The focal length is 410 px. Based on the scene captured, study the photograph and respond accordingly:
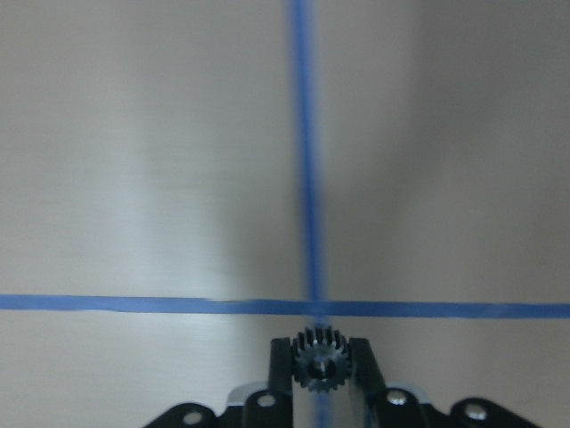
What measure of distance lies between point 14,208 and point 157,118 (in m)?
0.097

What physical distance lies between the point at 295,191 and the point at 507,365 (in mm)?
164

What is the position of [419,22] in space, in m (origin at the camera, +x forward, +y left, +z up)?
(0.198, -0.064, 0.093)

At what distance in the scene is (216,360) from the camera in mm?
250

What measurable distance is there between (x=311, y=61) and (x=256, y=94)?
32 mm

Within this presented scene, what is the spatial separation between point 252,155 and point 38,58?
0.118m

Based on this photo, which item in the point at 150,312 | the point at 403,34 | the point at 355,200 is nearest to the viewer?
the point at 403,34

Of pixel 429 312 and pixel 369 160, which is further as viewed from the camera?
pixel 429 312

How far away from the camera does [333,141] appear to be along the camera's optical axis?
0.214 metres

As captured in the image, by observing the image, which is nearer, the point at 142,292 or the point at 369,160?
the point at 369,160

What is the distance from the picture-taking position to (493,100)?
207 mm

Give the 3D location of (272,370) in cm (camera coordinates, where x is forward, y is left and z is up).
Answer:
(13.0, 0.5, -4.9)

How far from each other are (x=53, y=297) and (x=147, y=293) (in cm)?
5.6

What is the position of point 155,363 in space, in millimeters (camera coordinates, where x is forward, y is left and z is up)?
(252, 81, -90)

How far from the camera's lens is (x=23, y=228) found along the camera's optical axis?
0.760ft

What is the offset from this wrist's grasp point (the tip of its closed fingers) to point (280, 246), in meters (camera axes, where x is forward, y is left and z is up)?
(0.070, 0.016, 0.040)

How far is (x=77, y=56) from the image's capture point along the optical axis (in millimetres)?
207

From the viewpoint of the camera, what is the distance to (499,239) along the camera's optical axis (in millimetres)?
225

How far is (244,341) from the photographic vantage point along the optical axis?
0.809 feet

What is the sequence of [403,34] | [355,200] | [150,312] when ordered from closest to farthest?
[403,34] < [355,200] < [150,312]

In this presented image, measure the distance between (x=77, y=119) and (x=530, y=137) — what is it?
23.4cm

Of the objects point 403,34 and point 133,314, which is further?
point 133,314

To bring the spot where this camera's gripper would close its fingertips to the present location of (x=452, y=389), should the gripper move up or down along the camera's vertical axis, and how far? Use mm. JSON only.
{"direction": "down", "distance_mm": 48}

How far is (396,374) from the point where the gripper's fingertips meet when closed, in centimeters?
11.1

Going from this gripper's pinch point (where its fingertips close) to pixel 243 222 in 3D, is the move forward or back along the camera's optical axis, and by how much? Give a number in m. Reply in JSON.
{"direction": "forward", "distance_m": 0.067}

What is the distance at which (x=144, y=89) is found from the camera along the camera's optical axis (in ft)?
0.689

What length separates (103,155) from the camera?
0.220 metres
